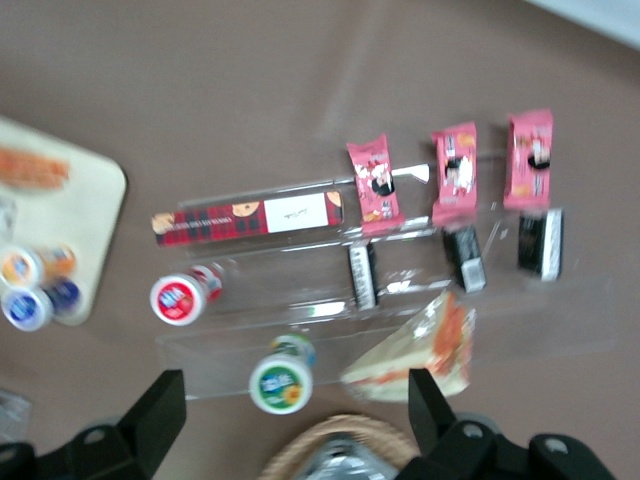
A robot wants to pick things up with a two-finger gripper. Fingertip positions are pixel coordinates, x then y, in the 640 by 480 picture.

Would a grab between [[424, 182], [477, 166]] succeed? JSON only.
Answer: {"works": true}

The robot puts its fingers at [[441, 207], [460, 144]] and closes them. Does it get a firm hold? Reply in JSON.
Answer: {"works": false, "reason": "too_narrow"}

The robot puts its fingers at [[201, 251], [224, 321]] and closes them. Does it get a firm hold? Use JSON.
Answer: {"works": false, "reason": "slips"}

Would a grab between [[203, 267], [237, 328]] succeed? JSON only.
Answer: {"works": false, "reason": "slips"}

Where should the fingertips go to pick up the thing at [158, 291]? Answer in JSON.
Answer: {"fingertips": [[169, 265], [203, 323]]}

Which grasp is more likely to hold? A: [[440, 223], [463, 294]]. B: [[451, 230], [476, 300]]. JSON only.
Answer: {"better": "A", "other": "finger_hits_object"}

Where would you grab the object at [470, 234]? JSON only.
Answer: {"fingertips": [[437, 262], [482, 251]]}

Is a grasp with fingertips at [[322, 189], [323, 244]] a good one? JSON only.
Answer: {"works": false, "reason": "off_balance"}

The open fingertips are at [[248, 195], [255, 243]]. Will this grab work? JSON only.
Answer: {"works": true}

